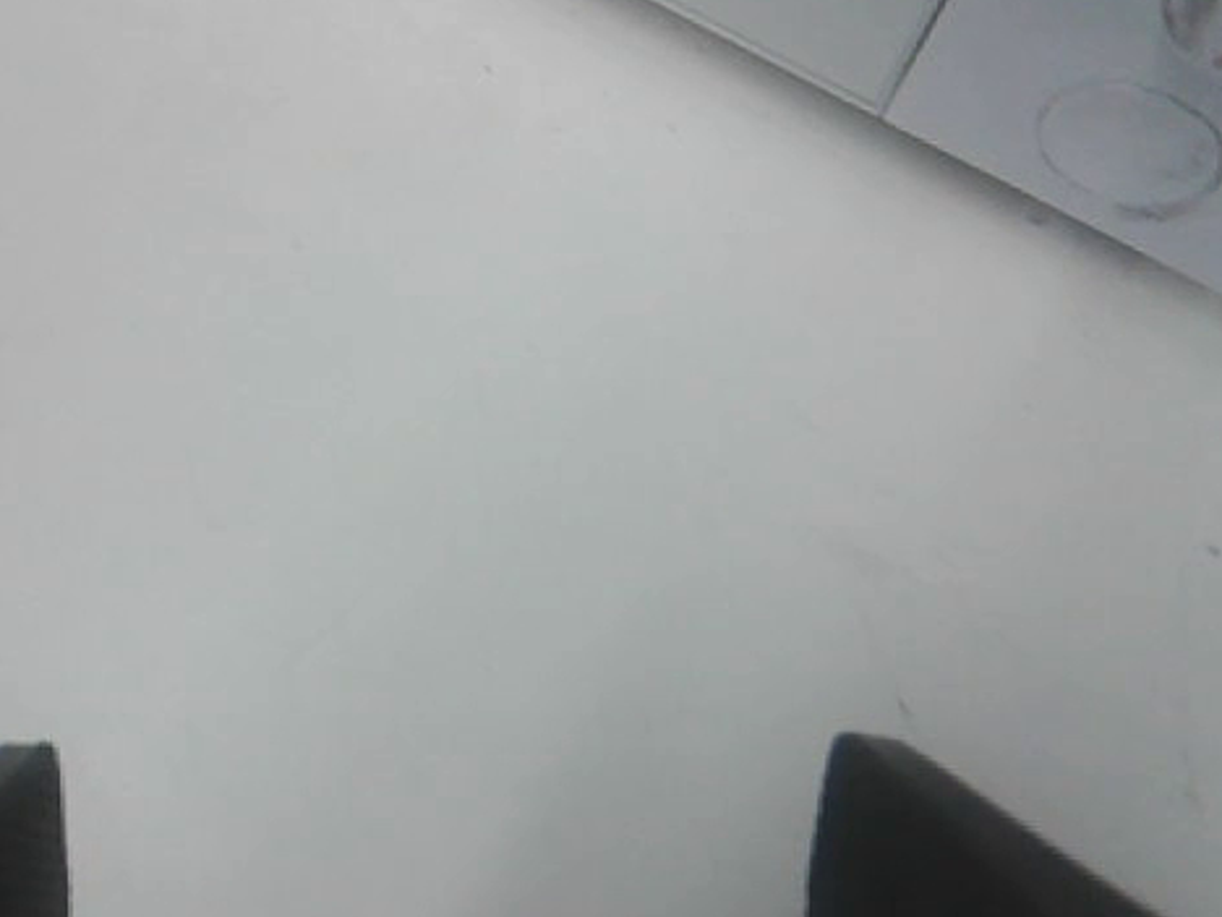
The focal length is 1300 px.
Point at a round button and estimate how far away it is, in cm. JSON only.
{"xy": [1129, 142], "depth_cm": 26.2}
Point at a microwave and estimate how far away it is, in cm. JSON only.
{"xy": [1082, 61], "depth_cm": 25.1}
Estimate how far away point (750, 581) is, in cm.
28.9
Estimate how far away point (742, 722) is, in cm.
28.0
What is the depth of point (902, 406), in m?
0.299
